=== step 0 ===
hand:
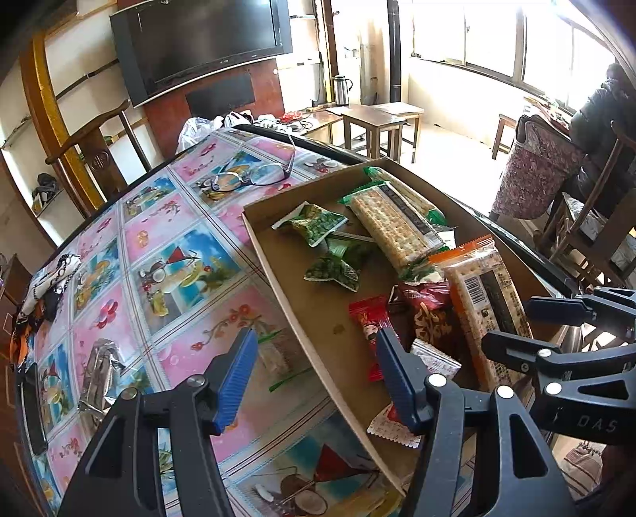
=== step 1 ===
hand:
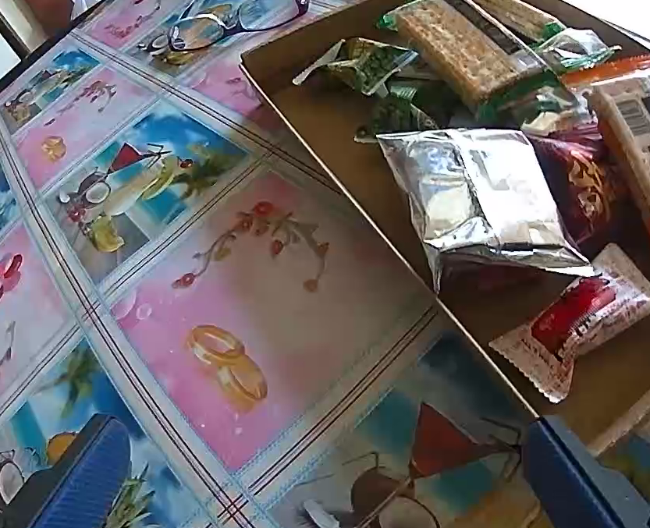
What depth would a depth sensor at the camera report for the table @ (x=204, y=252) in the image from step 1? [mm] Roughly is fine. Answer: 263 millimeters
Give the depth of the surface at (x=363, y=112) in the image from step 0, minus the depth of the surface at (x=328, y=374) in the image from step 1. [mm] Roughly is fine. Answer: 1193 millimeters
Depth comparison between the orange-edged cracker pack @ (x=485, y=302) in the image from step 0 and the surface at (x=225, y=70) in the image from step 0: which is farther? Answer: The surface at (x=225, y=70) in the image from step 0
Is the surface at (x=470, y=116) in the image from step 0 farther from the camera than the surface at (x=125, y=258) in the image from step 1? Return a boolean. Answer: True
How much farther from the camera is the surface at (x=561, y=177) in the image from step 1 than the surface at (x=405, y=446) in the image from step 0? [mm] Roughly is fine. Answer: 57 millimeters
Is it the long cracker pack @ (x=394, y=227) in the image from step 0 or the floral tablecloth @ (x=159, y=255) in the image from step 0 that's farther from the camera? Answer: The floral tablecloth
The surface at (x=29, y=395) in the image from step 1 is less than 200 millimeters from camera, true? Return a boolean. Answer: False
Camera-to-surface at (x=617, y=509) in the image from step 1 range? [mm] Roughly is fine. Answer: 65 millimeters
